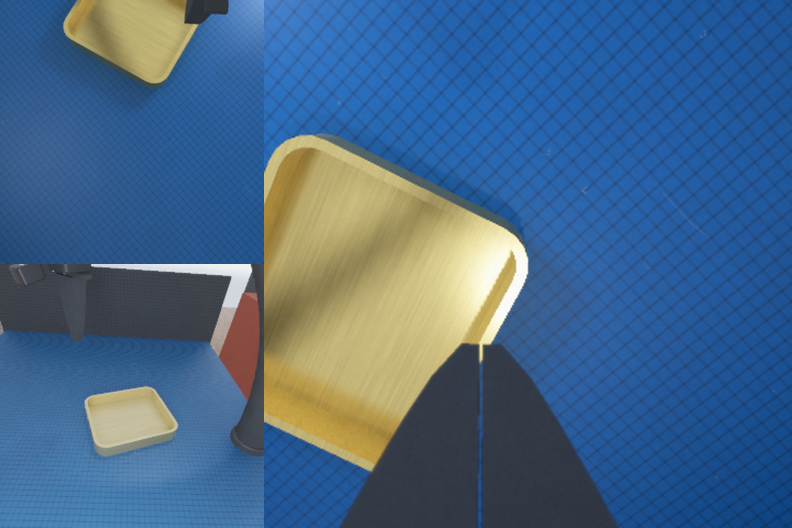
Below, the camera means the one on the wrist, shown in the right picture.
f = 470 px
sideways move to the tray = 9.4cm left
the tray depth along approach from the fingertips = 20.9cm
